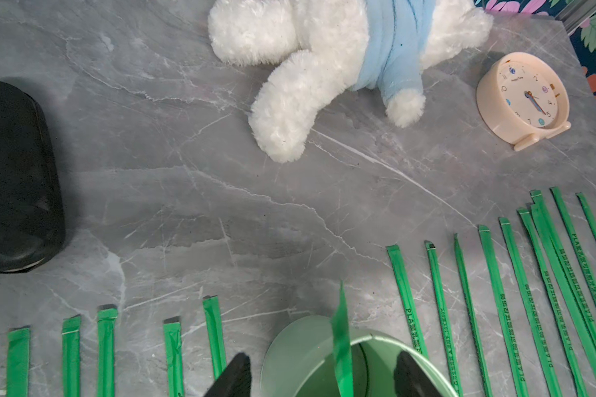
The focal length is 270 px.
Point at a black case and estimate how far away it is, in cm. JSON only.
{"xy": [10, 226], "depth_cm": 20.9}
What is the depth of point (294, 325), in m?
0.259
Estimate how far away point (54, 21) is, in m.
0.294
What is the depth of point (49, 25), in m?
0.291
